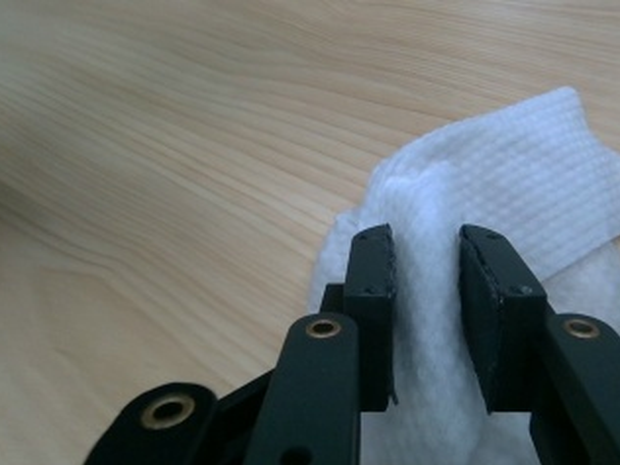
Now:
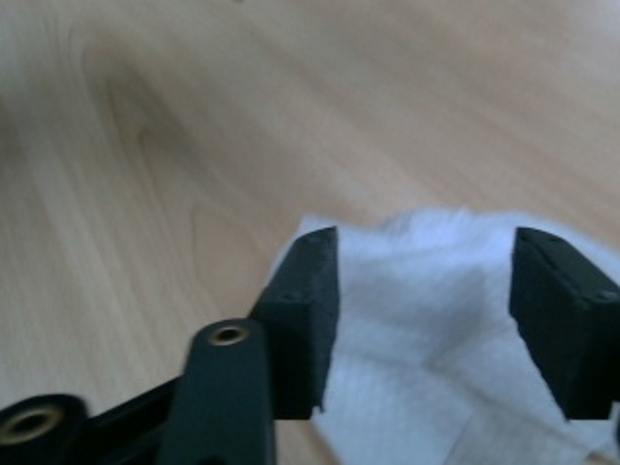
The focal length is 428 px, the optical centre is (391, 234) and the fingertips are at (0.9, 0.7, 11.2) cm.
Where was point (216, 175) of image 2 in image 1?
[57, 231]
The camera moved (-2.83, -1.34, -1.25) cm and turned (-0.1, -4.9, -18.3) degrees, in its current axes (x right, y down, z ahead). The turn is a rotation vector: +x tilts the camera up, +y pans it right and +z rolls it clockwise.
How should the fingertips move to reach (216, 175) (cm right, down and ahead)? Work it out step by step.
Same point in image 1: (57, 231)
Lens distortion: small
Without the rotation = (57, 231) rotated by (0.1, 4.9, 18.3) degrees = (128, 137)
Disparity in x = 128 - 216 = -88 px
Pixels from centre = 128 - 391 = -263 px
Depth = (focal length · move right - pixels from centre · move ahead) / disparity = (428 · (-2.83) - (-263) · (-1.25)) / (-88) = (-1211.24 - 328.75) / (-88) = -1539.99 / (-88) = 17.5 cm
Right of the camera = (x - centre x) · depth / focal length = (216 - 391) · 17.5 / 428 = -7.2 cm
Down from the camera = (y - centre y) · depth / focal length = (175 - 234) · 17.5 / 428 = -2.4 cm
Offset = (right, down, depth) - fingertips = (-7.2, -2.4, 17.5) - (0.9, 0.7, 11.2) = (-8.1, -3.1, 6.3) cm
Would closing now pinch that exact spot? no
